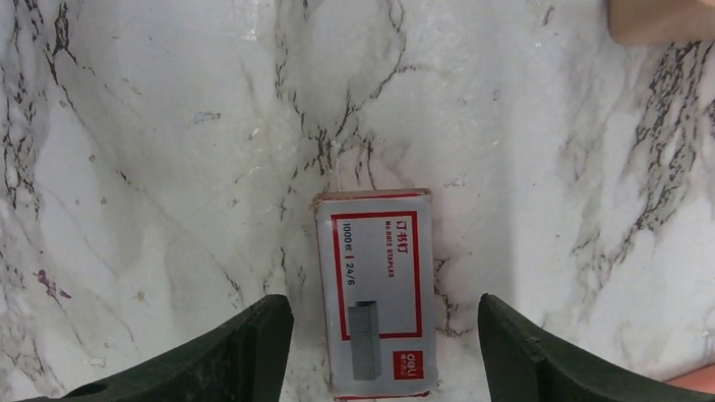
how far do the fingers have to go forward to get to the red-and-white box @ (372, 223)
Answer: approximately 14 mm
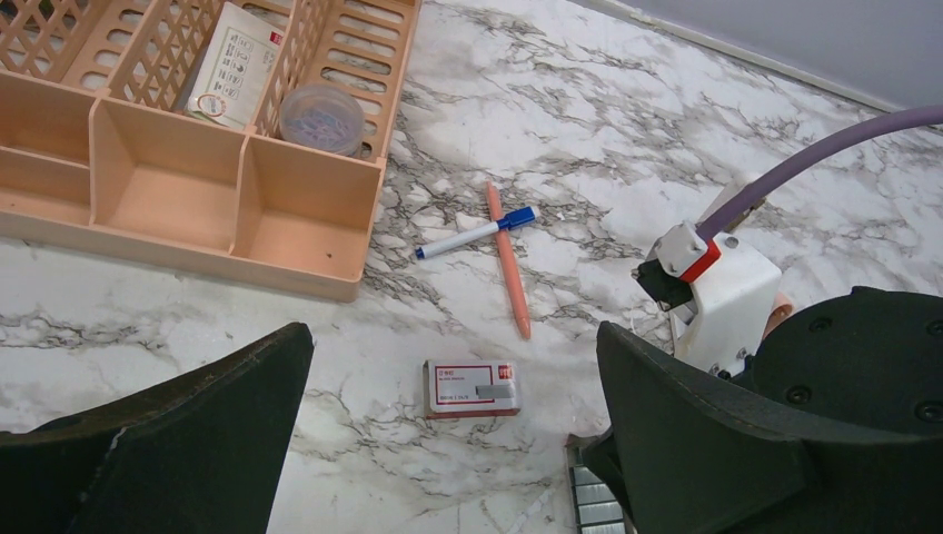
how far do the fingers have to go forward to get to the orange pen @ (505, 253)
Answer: approximately 188 mm
